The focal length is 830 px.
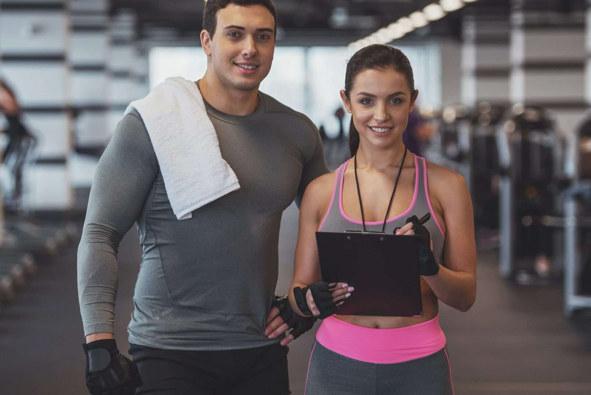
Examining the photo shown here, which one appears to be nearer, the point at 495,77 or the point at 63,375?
the point at 63,375

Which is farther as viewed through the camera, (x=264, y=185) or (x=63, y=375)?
(x=63, y=375)

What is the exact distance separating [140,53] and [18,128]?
18323 mm

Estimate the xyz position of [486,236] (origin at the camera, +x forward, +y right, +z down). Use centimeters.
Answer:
(990, 228, 46)

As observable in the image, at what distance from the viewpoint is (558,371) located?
15.5 feet

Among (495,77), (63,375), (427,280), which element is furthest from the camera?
(495,77)

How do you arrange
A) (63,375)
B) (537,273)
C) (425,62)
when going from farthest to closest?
(425,62), (537,273), (63,375)

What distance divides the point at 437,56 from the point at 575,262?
67.1 ft

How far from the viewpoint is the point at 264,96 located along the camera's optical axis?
7.23 feet

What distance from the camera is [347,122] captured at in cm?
224

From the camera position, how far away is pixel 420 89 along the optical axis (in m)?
28.2

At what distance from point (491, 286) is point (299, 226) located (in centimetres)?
569

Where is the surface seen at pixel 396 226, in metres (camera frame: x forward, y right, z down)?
(1.87, 0.23, 0.06)

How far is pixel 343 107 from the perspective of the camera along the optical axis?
226cm

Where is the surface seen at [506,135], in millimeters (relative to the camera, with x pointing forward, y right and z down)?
(7595, 1924, -567)

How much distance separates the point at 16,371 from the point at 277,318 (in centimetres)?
312

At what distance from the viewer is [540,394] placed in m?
4.30

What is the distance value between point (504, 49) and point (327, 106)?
10.2m

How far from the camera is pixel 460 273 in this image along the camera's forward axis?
1.87m

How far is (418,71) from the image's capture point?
88.6 ft

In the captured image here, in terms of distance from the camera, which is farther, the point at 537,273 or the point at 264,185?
the point at 537,273

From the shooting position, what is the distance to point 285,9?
21730 mm

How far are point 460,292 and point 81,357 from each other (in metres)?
3.58
